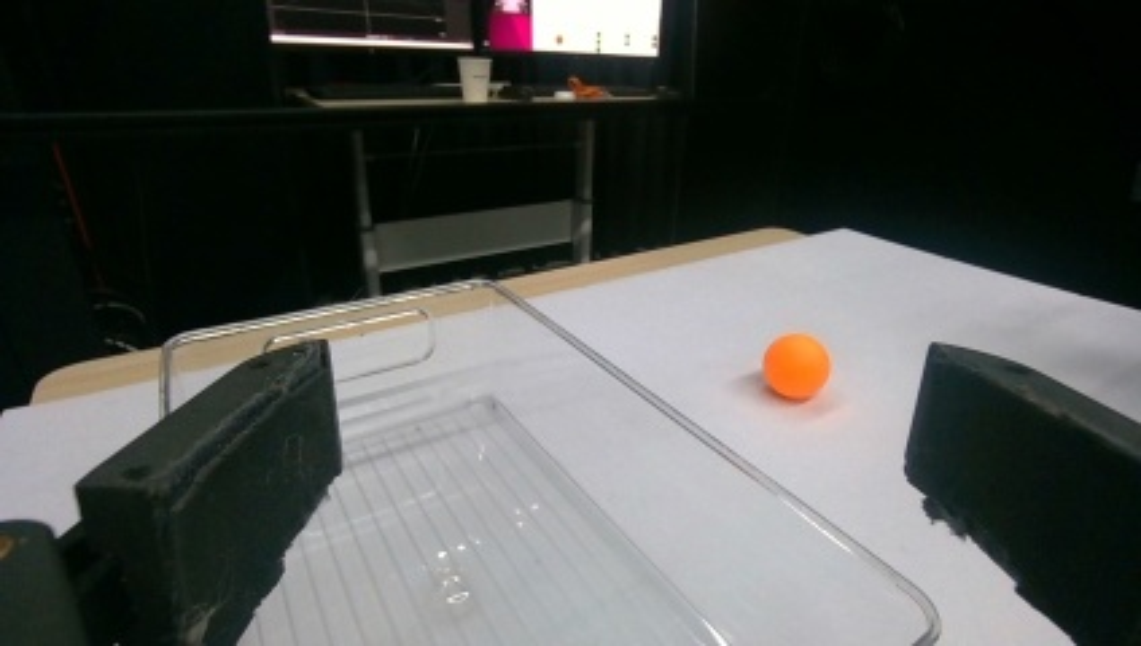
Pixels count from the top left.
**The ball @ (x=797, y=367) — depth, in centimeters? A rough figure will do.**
About 36 centimeters from the camera.

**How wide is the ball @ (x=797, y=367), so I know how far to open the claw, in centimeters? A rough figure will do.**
Something like 4 centimeters.

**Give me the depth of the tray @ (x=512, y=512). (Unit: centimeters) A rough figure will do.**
About 28 centimeters from the camera.

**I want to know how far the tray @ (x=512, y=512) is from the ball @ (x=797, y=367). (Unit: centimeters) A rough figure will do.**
My estimate is 19 centimeters.

